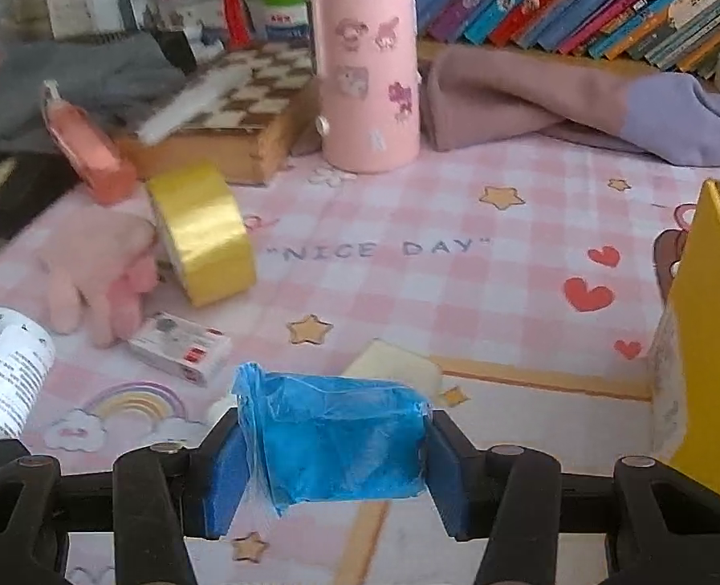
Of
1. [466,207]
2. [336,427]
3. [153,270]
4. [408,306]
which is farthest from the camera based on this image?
[466,207]

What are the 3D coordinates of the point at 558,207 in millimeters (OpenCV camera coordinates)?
(154, -65, 445)

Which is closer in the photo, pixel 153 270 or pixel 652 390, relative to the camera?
pixel 652 390

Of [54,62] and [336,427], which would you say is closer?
[336,427]

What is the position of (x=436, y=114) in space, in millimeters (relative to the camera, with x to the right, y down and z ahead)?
(69, -158, 515)

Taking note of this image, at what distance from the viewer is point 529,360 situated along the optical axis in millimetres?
326

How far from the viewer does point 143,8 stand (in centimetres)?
80.0

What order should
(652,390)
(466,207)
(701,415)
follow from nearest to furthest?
(701,415), (652,390), (466,207)

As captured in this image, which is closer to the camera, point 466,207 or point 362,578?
point 362,578

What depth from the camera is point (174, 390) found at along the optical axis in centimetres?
32.2

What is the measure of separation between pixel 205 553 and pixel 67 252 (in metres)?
0.252

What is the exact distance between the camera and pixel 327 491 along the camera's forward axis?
12.9cm

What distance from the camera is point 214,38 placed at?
765 millimetres

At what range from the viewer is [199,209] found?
33.3 centimetres

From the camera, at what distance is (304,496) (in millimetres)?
128

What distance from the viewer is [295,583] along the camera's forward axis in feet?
0.764

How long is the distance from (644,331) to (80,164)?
45.4 cm

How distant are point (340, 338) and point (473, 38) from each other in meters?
0.453

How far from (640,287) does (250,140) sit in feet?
1.036

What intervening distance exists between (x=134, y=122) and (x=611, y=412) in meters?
0.457

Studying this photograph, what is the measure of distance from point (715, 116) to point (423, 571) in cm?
48.3

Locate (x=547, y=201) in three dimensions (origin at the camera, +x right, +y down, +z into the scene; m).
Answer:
(0.148, -0.070, 0.452)

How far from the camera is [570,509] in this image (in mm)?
81
